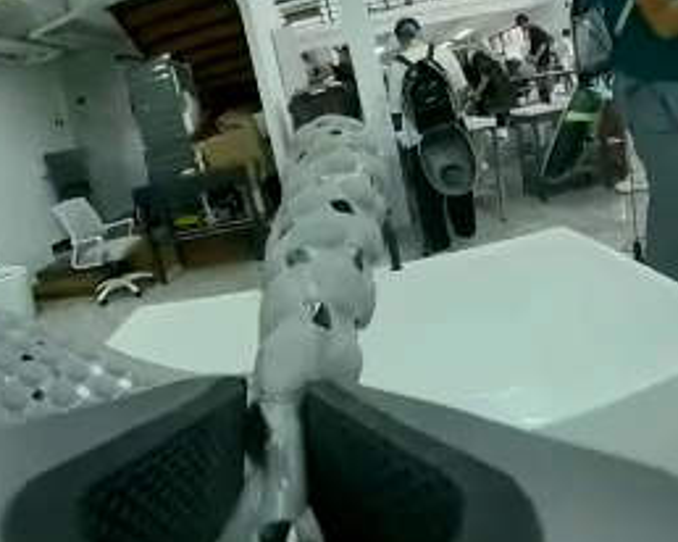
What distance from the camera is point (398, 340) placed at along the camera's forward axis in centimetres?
89.6

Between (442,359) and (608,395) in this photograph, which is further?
(442,359)

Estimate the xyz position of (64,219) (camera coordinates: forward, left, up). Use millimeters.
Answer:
(2665, 2150, 333)

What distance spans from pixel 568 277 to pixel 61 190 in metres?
4.609

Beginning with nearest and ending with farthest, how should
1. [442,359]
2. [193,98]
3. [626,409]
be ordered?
[626,409] → [442,359] → [193,98]

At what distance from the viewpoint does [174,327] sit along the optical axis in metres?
1.144

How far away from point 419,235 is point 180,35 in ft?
10.778

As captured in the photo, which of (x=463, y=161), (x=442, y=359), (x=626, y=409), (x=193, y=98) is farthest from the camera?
(x=193, y=98)

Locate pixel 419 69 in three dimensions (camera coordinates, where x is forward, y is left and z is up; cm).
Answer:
(222.7, -52.2, 120.6)

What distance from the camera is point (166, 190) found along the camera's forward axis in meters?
2.867

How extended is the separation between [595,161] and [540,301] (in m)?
3.279

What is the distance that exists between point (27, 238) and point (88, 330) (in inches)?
69.99

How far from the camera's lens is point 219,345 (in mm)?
1009

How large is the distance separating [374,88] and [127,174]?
376.9 centimetres

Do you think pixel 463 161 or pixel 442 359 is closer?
pixel 442 359

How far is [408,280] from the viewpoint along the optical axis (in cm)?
114.9

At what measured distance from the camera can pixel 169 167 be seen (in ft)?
11.295

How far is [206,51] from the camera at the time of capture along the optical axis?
12.673 feet

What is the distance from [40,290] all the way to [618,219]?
4790mm

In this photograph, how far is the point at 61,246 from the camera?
3778mm

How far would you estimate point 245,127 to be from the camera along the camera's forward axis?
3.112 meters

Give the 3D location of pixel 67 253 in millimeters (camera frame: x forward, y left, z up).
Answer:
(3754, 2949, 86)

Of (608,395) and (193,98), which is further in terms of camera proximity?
(193,98)
